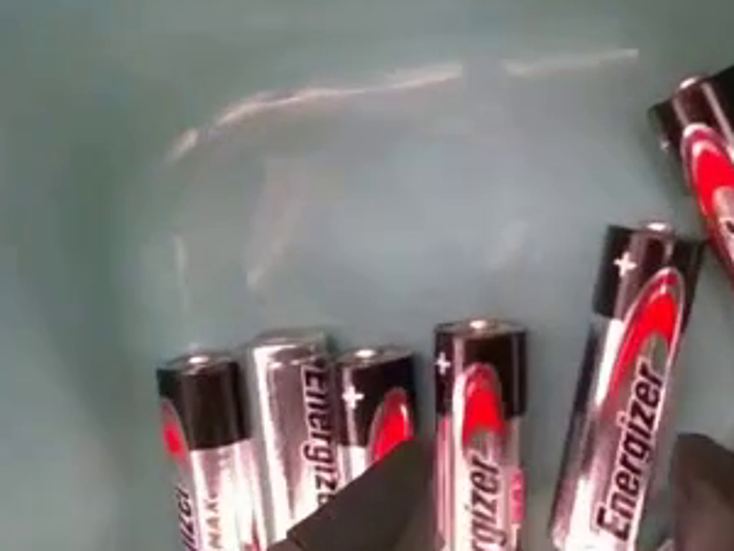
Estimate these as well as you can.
> Not the pixel distance, the real one: how far is the spot at column 77, row 299 from the spot at column 566, row 111?
A: 9.1 cm
B: 6.4 cm
C: 12.9 cm
A: 9.1 cm
> Estimate depth: the spot at column 18, row 263.
A: 8.9 cm
B: 5.3 cm
C: 3.2 cm
D: 15.0 cm
D: 15.0 cm
> Of the spot at column 69, row 1 and the spot at column 517, row 405, which one is farther from the camera?
A: the spot at column 69, row 1
B: the spot at column 517, row 405
A: the spot at column 69, row 1
> Could you work out the distance between the spot at column 517, row 405 and the spot at column 69, row 1?
A: 4.9 cm
B: 9.8 cm
B: 9.8 cm
> quick check: the spot at column 566, row 111 or the spot at column 86, row 231 closer to cam?
A: the spot at column 566, row 111
B: the spot at column 86, row 231
A: the spot at column 566, row 111
> Does the spot at column 659, row 140 appear closer to the camera than the spot at column 77, row 299 in this picture?
A: Yes
B: No
A: Yes
> For the log: distance between the spot at column 659, row 140 and the spot at column 18, row 263?
A: 7.0 cm
B: 17.8 cm
C: 11.2 cm
C: 11.2 cm
